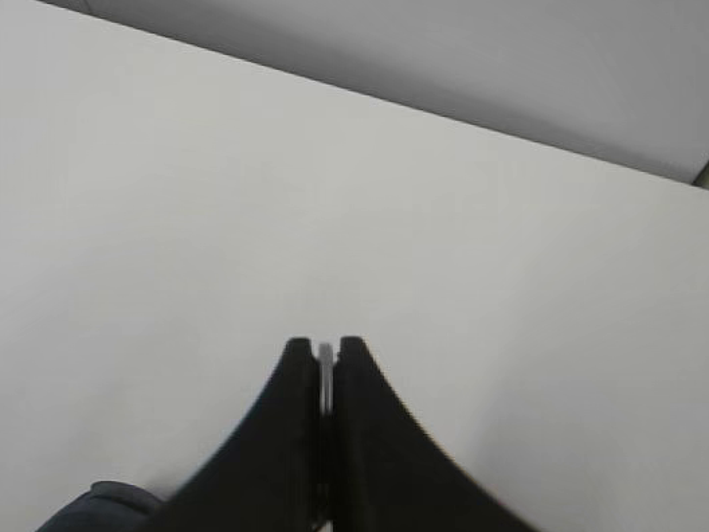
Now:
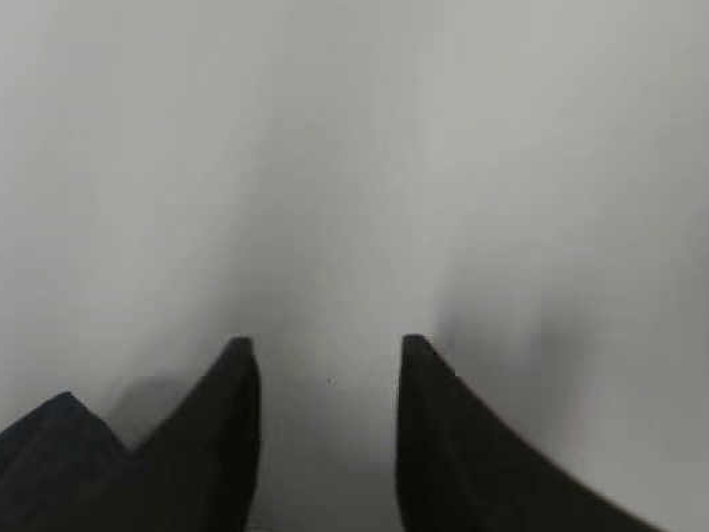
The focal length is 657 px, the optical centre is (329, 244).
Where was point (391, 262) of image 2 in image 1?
hidden
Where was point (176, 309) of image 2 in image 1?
[208, 438]
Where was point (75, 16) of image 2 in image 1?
[173, 185]
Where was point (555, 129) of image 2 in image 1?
[531, 366]
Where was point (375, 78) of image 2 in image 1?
[406, 295]
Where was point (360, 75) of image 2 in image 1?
[395, 290]
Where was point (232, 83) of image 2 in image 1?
[294, 270]
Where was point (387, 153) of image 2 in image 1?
[407, 352]
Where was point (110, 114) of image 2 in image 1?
[186, 267]
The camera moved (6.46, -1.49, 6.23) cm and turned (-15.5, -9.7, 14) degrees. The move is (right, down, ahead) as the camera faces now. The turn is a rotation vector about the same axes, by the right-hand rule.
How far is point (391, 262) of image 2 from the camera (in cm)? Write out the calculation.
Match in image 1: hidden, so can't triangulate
Depth by eye ≈ 21.1 cm
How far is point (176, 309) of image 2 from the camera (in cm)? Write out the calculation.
Match in image 1: (208, 438)
Lens distortion: small
Without the rotation = (208, 438) rotated by (15.5, 9.7, -14) degrees = (349, 264)
Parallax in x = 349 - 176 = 173 px
Pixels from centre = 349 - 329 = 20 px
Depth = (focal length * move right - pixels from centre * move ahead) / parallax = (657 * 6.46 - 20 * 6.23) / 173 = (4244.22 - 124.6) / 173 = 4119.62 / 173 = 23.8 cm
